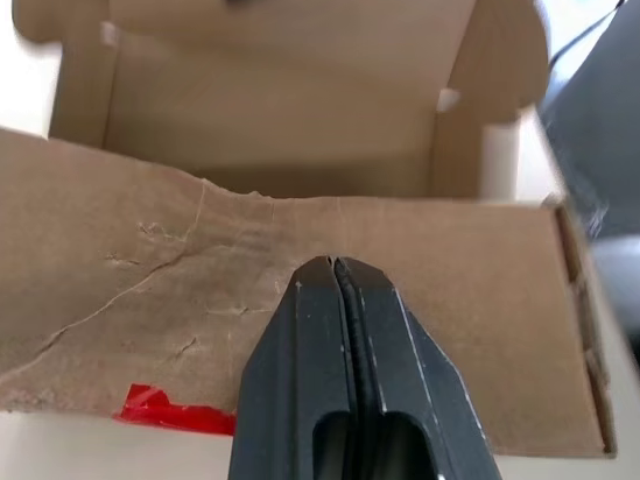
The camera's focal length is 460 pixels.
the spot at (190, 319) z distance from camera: 10 centimeters.
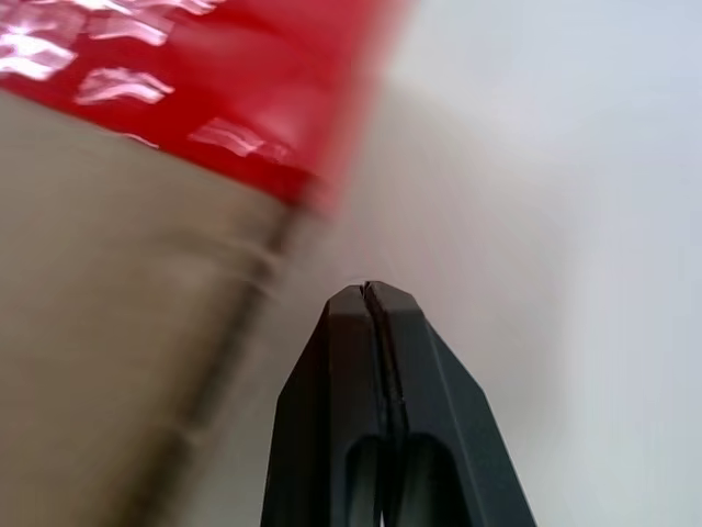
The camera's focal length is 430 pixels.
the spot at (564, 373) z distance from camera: 12 centimeters.
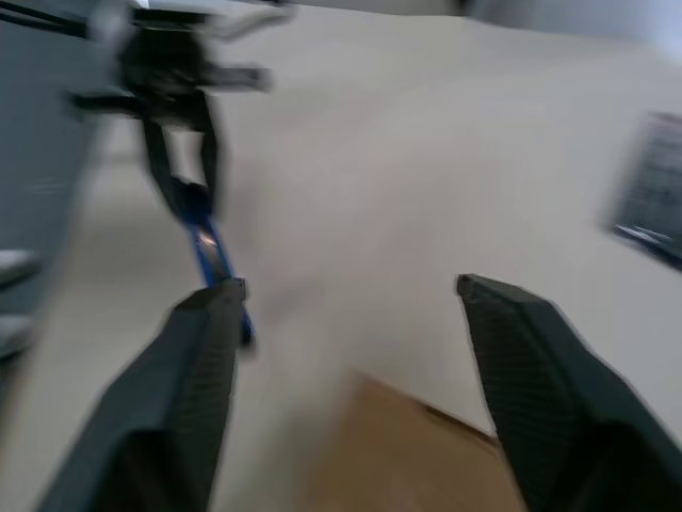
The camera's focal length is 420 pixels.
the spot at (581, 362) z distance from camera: 6 centimeters.
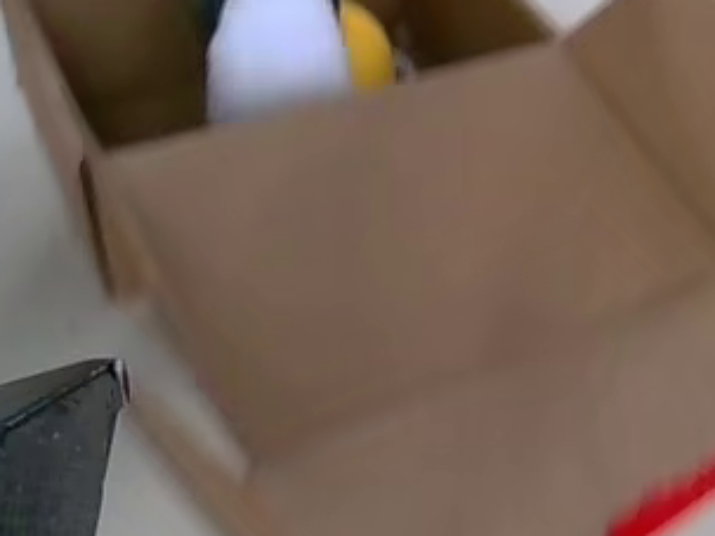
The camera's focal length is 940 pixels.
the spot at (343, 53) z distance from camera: 28 centimeters.
